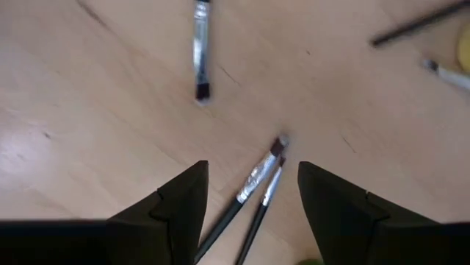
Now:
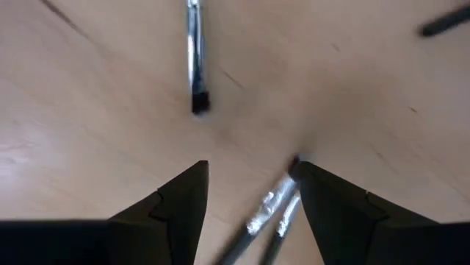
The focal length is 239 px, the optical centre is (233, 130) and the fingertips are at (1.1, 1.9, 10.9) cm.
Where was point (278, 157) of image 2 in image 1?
[263, 137]
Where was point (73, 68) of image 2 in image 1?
[104, 61]
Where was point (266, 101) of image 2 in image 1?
[255, 91]
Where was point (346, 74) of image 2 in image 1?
[317, 73]
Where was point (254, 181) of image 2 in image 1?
[243, 157]
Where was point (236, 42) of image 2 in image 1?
[233, 45]
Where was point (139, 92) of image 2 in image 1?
[154, 81]
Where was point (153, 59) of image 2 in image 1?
[167, 55]
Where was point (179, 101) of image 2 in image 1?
[186, 89]
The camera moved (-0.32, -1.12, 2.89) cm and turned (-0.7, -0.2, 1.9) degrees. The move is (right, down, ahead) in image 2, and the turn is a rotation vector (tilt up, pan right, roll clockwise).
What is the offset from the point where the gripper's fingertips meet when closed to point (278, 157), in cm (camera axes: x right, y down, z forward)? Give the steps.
In image 1: (263, 137)
Lens distortion: small
With the camera's turn undone = (263, 137) rotated by (0.7, 0.2, -1.9) degrees = (264, 133)
Parallax in y = 133 − 157 = -24 px
Pixels from centre = 133 − 130 = 3 px
Depth = (focal length × move down − pixels from centre × move ahead) / parallax = (239 × (-1.12) − 3 × 2.89) / (-24) = (-267.68 − 8.67) / (-24) = -276.35 / (-24) = 11.5 cm
Right of the camera = (x − centre x) × depth / focal length = (278 − 233) × 11.5 / 239 = 2.2 cm
Down from the camera = (y − centre y) × depth / focal length = (157 − 130) × 11.5 / 239 = 1.3 cm
From the fingertips = (right, down, depth) − fingertips = (2.2, 1.3, 11.5) − (1.1, 1.9, 10.9) = (1.1, -0.6, 0.6) cm
Between the fingers? maybe
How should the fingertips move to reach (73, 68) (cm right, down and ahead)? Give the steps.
In image 1: (104, 61)
Lens distortion: small
With the camera's turn undone = (104, 61) rotated by (0.7, 0.2, -1.9) degrees = (102, 62)
Parallax in x = 102 − 73 = 29 px
Pixels from centre = 102 − 233 = -131 px
Depth = (focal length × move right − pixels from centre × move ahead) / parallax = (239 × (-0.32) − (-131) × 2.89) / 29 = (-76.48 − (-378.59)) / 29 = 302.11 / 29 = 10.4 cm
Right of the camera ≈ -7.1 cm
Down from the camera ≈ -2.8 cm
From the fingertips = (right, down, depth) − fingertips = (-7.1, -2.8, 10.4) − (1.1, 1.9, 10.9) = (-8.2, -4.7, -0.5) cm
Between the fingers? no
